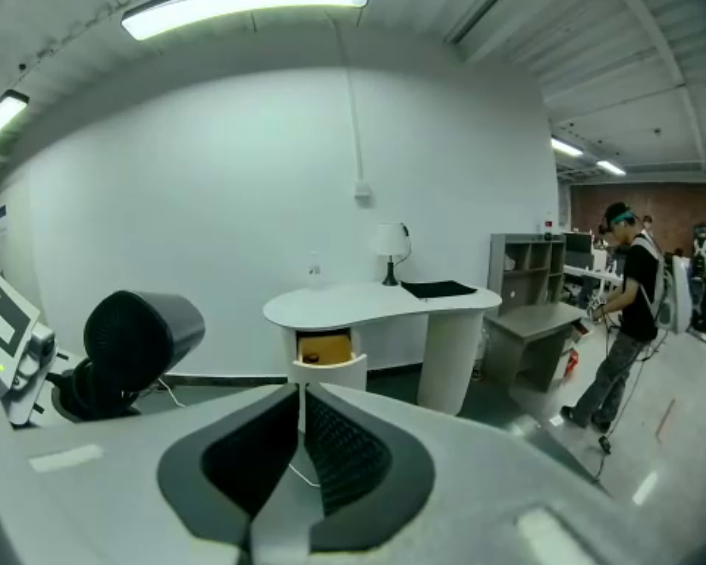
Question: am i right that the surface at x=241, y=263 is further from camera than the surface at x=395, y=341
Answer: No.

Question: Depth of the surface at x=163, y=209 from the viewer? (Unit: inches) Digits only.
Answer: 40.9

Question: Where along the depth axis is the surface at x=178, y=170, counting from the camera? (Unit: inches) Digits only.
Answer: 39.9

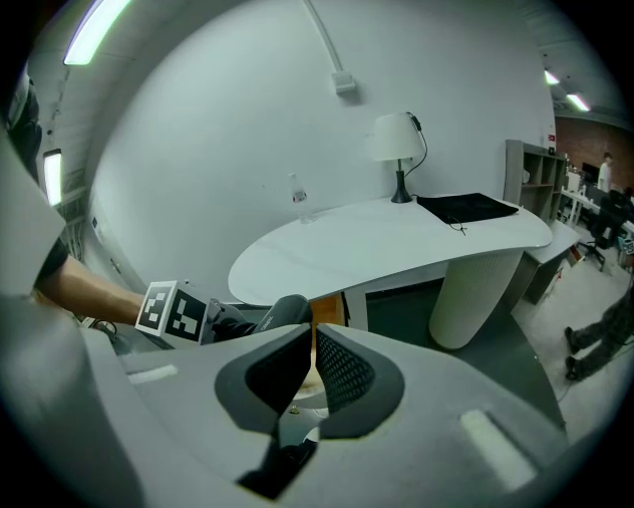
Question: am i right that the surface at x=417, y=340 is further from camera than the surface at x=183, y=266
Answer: No.

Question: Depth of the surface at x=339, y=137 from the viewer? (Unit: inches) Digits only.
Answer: 23.0

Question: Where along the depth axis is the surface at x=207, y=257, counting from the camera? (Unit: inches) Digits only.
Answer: 40.6

